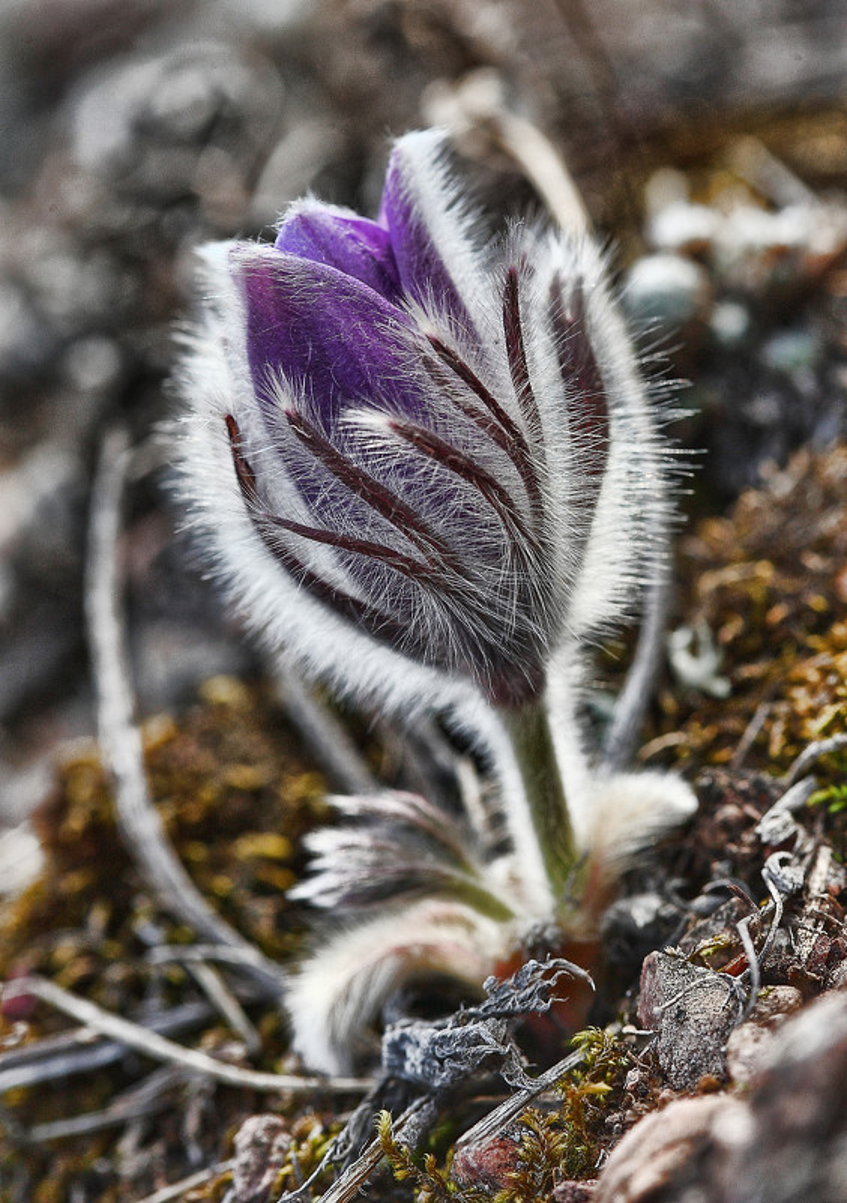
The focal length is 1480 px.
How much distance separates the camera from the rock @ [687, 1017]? Looks like 9.9 cm.
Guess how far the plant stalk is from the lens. Roughly 11.6 cm from the viewpoint.
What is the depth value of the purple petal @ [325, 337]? The camera is 10.1 cm from the purple petal @ [325, 337].
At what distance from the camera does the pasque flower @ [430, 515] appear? About 10.3 cm.
